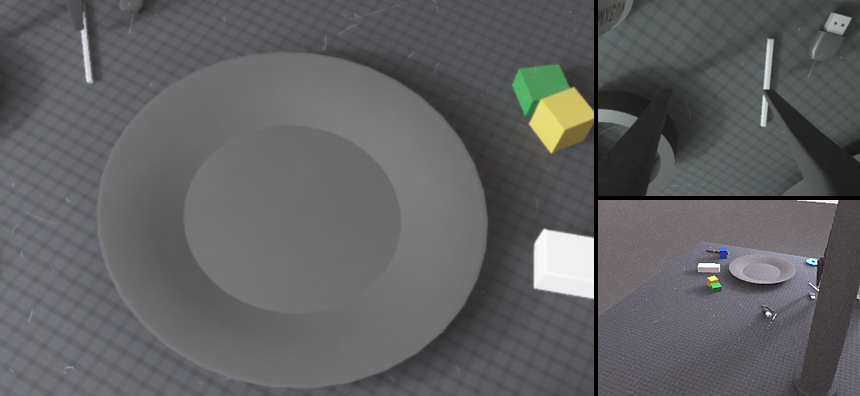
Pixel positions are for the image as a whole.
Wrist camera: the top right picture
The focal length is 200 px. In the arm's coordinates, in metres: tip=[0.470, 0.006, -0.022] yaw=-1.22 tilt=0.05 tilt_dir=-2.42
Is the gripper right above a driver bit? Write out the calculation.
Driver bit: at (767, 78)
Where the gripper would land: (716, 82)
Offset right in the image ~ 0.037 m
Offset up in the image ~ 0.006 m
Image right, in the arm's axes = (cos(yaw), sin(yaw)) = (cos(-1.22), sin(-1.22)) = (0.344, -0.939)
Image up, in the arm's axes = (-sin(yaw), cos(yaw)) = (0.939, 0.344)
Move = offset right * image right + offset up * image up = 0.037 * (0.344, -0.939) + 0.006 * (0.939, 0.344) = (0.018, -0.033) m
Target = tip + move = (0.470, 0.006) + (0.018, -0.033) = (0.488, -0.027) m
Length of the move = sqrt(0.018**2 + (-0.033)**2) = 0.038 m
Lined up (within 0.02 m)? 0.038 >= 0.02, so no
